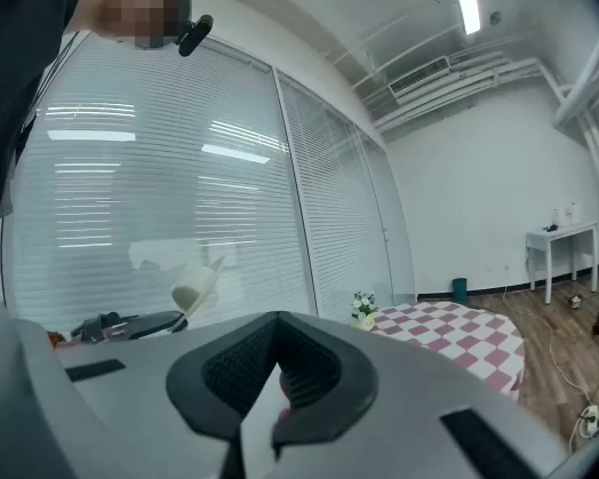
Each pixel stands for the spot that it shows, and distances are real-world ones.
**Question:** Checking: how far is pixel (271, 143) from pixel (266, 289)? Roughly is fine.
**Answer:** 27 in

**Question:** Pixel (389, 174) and pixel (271, 143): which of them is farther from the lens?
**Answer:** Pixel (389, 174)

**Question:** How far is it from pixel (389, 174) over to pixel (429, 250)? Roughly is fine.
**Answer:** 49 in

**Question:** Does the camera see pixel (332, 74) from a shorter distance than pixel (344, 213)? Yes or no?
**Answer:** No

**Question:** What's the depth of pixel (266, 289) in this frame? Roughly is fine.
**Answer:** 25 in

